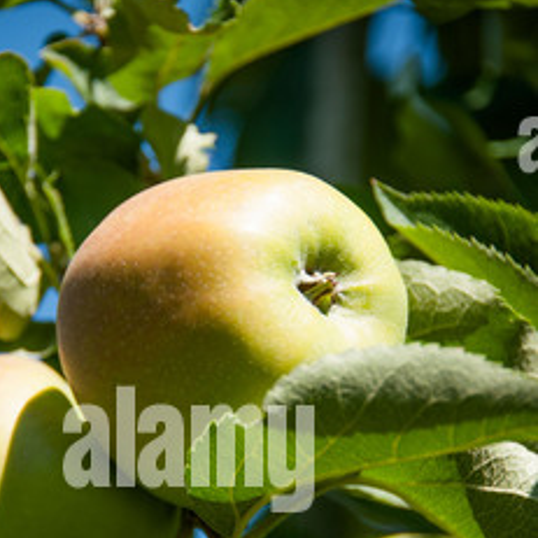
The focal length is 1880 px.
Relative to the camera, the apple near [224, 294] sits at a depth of 39.4 cm.
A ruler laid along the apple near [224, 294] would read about 7.3 cm.
